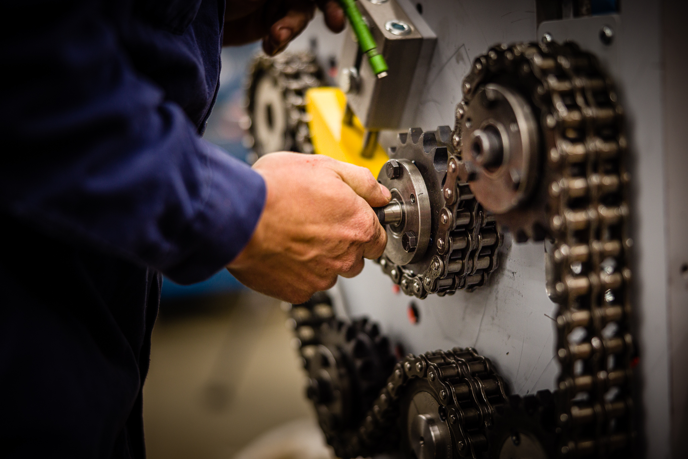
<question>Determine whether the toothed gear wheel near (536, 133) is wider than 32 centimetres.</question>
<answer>no</answer>
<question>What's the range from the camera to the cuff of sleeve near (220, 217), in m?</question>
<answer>It's 0.505 metres away.</answer>
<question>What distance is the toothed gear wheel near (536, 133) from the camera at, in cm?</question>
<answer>I'd say 48.9 centimetres.</answer>
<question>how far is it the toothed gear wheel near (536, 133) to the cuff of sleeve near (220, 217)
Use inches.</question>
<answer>Close to 8.3 inches.</answer>
